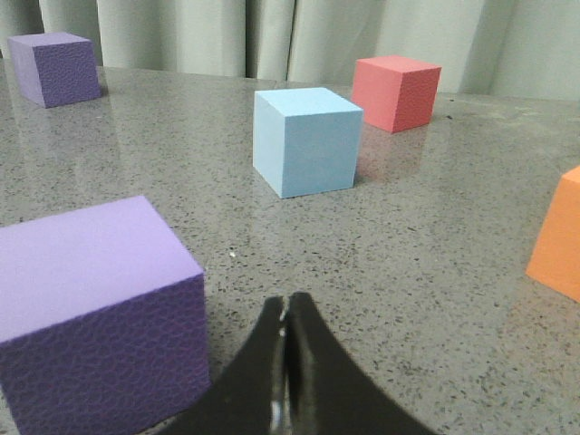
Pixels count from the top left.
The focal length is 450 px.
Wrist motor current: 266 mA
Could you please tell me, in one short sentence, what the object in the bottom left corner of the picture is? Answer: It is a purple cube.
I'm trying to figure out if the spot at column 304, row 201 or the spot at column 269, row 373 is closer to the camera. Which? Answer: The spot at column 269, row 373
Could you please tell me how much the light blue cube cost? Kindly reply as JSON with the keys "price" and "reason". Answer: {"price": null, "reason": "I'm sorry, but the price can't be told from a photo."}
Can you see whether the spot at column 507, row 391 or the spot at column 404, row 284 is farther from the camera? Answer: The spot at column 404, row 284
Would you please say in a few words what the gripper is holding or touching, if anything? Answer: Nothing that can be seen.
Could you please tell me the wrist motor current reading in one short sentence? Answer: The wrist motor current is 266 mA.
How far from the camera would you say the large purple cube @ column 95, row 309 is? Answer: Approx. 12.9 centimeters
